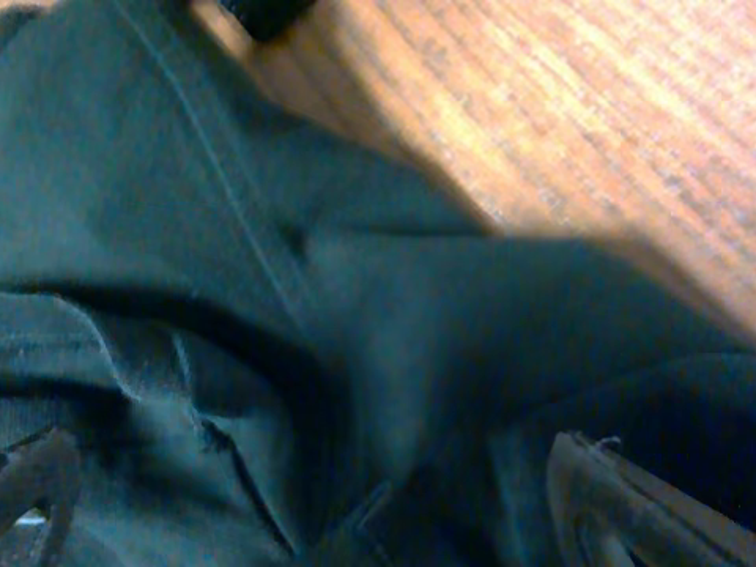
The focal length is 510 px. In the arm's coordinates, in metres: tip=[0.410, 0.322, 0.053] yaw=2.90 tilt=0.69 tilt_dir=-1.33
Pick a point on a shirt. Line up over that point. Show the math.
Shirt: pixel (285, 300)
Spot straight below the gripper: (357, 446)
Error right in the image ≈ -0.017 m
Error up in the image ≈ 0.036 m
Image right, in the arm's axes = (cos(yaw), sin(yaw)) = (cos(2.90), sin(2.90)) = (-0.971, 0.239)
Image up, in the arm's axes = (-sin(yaw), cos(yaw)) = (-0.239, -0.971)
Move = error right × image right + error up × image up = -0.017 × (-0.971, 0.239) + 0.036 × (-0.239, -0.971) = (0.008, -0.039) m
Goal = tip + move = (0.410, 0.322) + (0.008, -0.039) = (0.418, 0.283) m
Length of the move = √(0.008² + (-0.039)²) = 0.040 m
Lined up already (within 0.02 m)? 0.040 ≥ 0.02, so no
